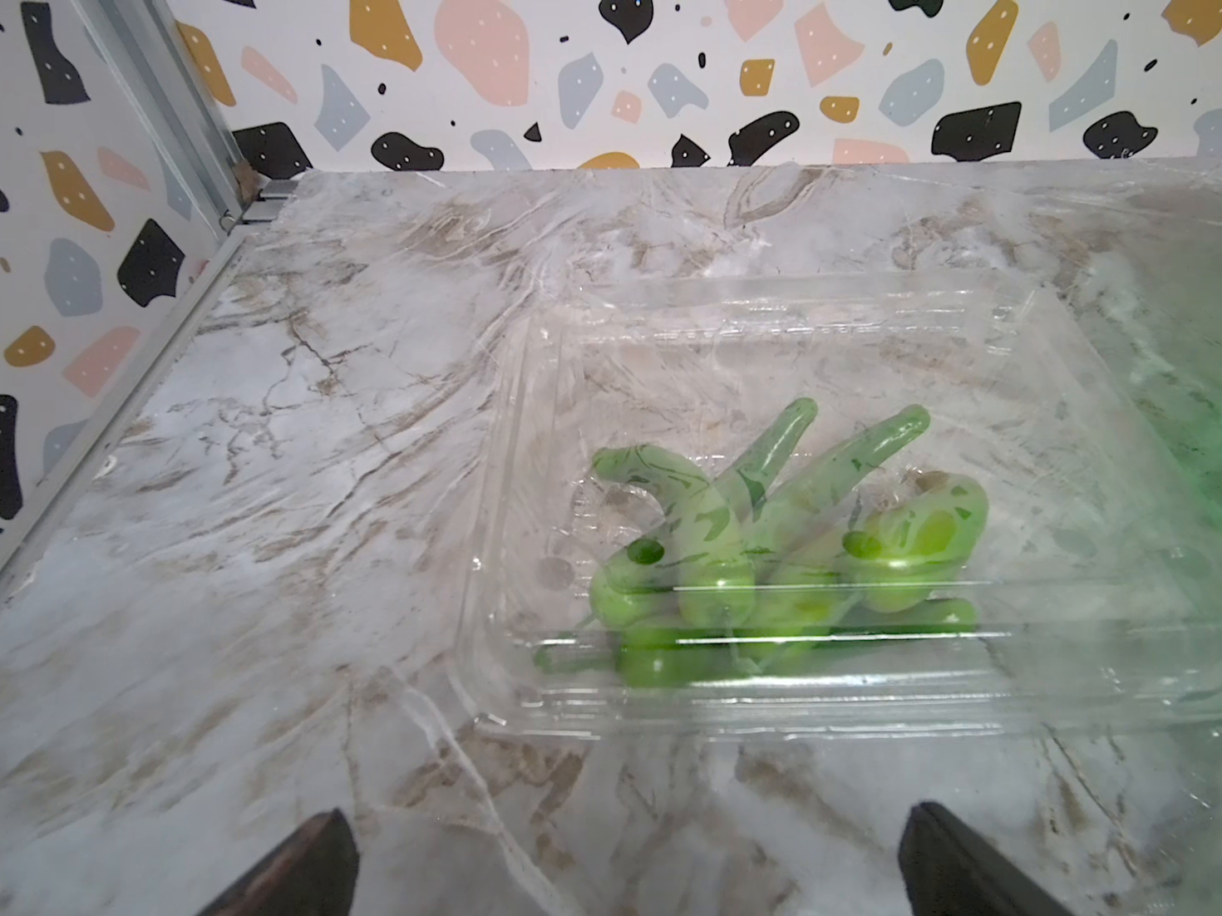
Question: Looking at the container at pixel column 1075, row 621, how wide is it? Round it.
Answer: The container at pixel column 1075, row 621 is roughly 0.27 metres across.

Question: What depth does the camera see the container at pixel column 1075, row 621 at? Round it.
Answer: Measured from the camera, the container at pixel column 1075, row 621 is 0.18 metres away.

